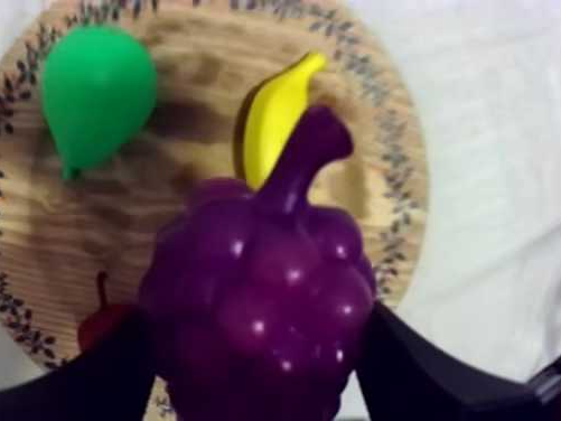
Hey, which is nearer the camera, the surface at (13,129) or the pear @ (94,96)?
the pear @ (94,96)
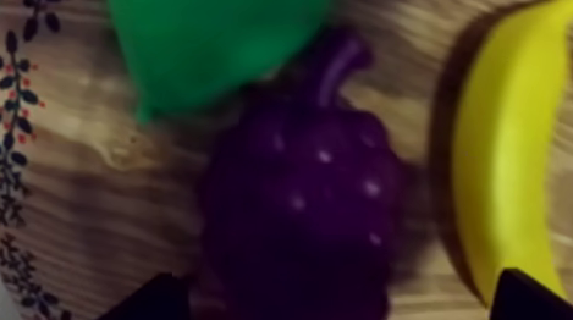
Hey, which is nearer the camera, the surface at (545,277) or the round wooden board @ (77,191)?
the surface at (545,277)
